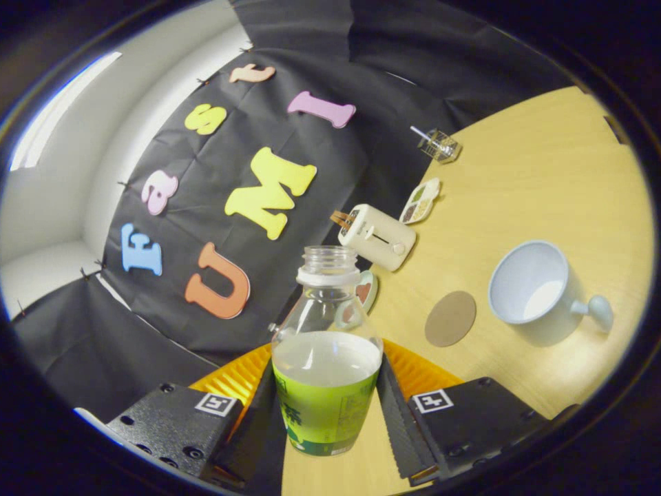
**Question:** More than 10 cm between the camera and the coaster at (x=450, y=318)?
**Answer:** Yep

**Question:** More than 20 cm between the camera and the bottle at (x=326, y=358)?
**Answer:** Nope

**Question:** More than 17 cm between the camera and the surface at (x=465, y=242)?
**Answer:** Yep

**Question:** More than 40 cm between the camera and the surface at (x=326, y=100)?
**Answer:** Yep

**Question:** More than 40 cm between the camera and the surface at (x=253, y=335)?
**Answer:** Yep

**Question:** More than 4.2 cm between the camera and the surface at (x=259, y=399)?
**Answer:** Yep

